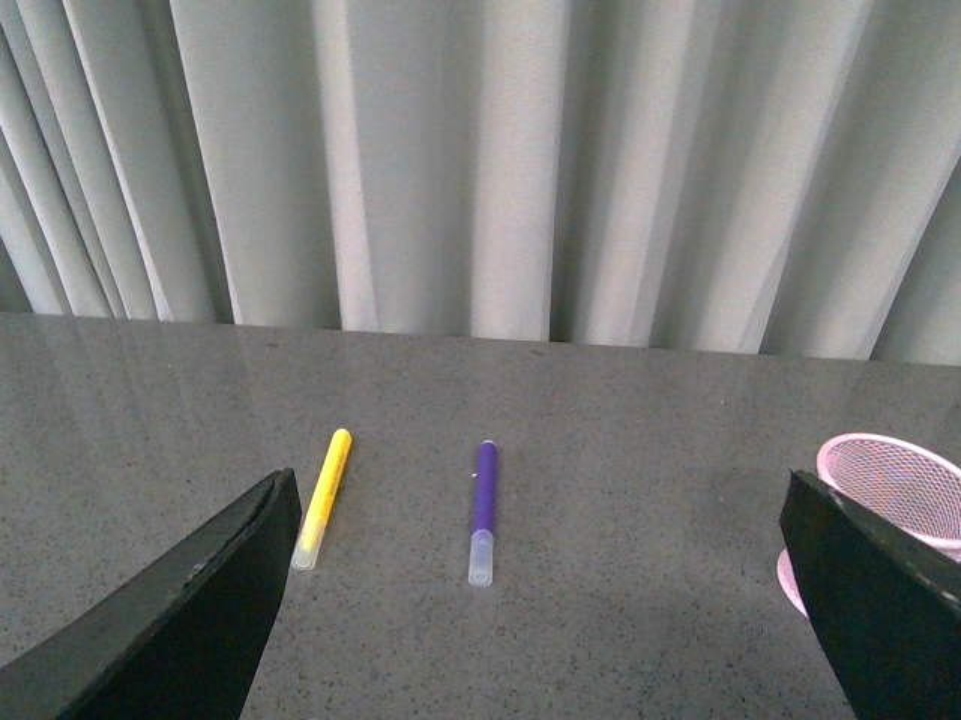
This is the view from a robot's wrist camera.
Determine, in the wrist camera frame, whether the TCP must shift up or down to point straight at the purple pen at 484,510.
Down
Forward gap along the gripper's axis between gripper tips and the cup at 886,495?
Approximately 0.195 m
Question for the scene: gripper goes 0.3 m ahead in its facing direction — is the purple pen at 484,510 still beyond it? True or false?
False
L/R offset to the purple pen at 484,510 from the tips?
0.006 m left
